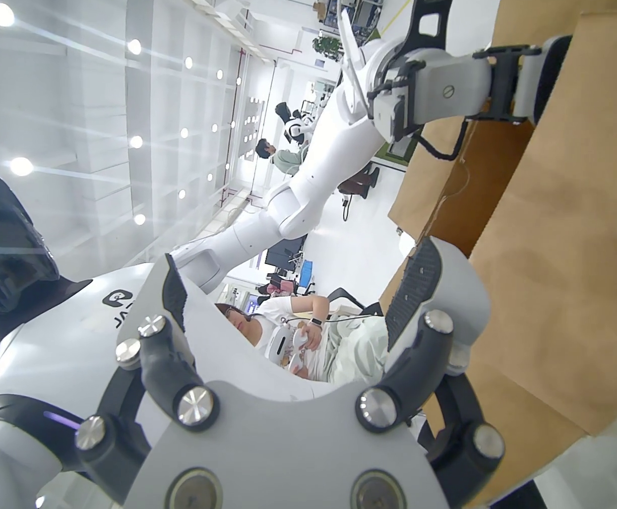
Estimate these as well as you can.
[INFO] the spot at 140,14 camera range: 3.5 m.
[INFO] the spot at 184,11 camera range: 4.2 m.
[INFO] the spot at 270,34 camera range: 5.3 m.
[INFO] the spot at 71,256 camera range: 3.9 m.
[INFO] the spot at 360,294 camera range: 2.5 m.
